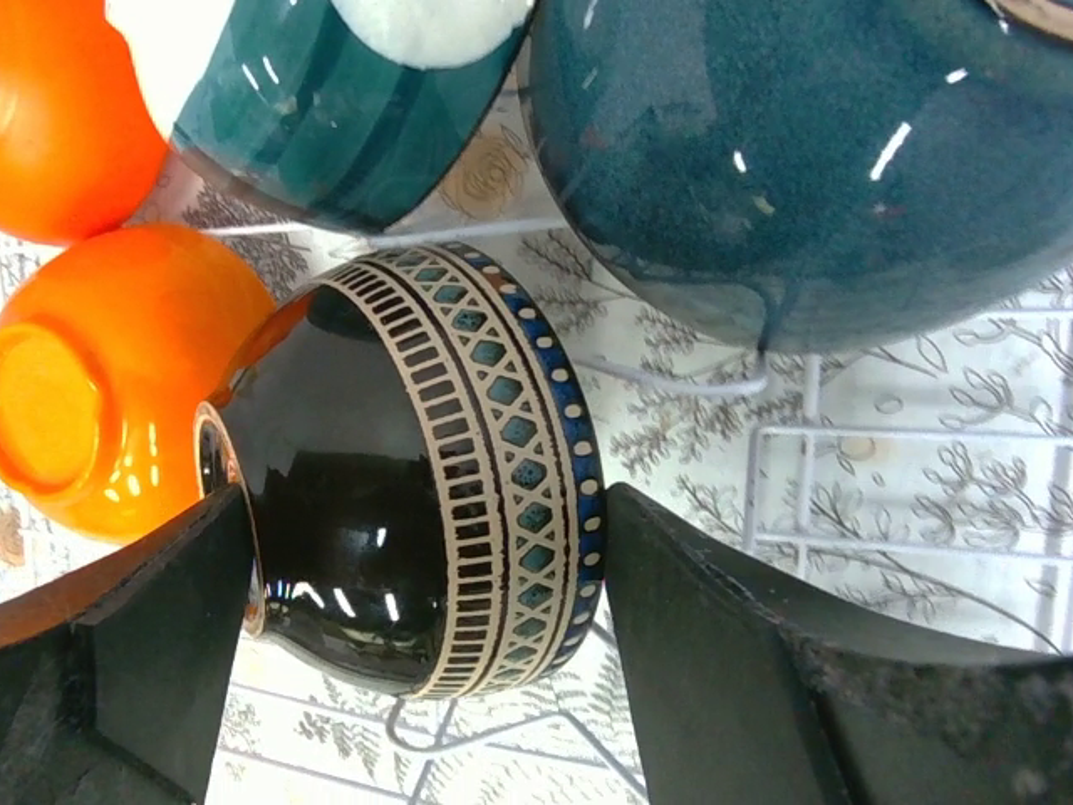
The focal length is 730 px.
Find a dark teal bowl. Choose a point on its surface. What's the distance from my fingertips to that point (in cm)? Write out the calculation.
Where the fingertips would meet: pixel (427, 500), depth ≈ 14.9 cm
Dark teal bowl: pixel (322, 129), depth ≈ 13.4 cm
Ahead = object depth - fingertip depth = 13.4 - 14.9 = -1.5 cm
Right of the fingertips ≈ -1.9 cm
Down from the fingertips ≈ -7.0 cm
Total distance = √(ahead² + right² + down²) = √((-1.5)² + (-1.9)² + (-7.0)²) = 7.4 cm
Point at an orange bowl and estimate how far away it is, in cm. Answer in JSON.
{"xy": [119, 331], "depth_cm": 20.8}
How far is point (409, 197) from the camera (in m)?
0.152
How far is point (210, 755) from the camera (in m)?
0.119
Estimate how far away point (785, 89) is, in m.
0.099
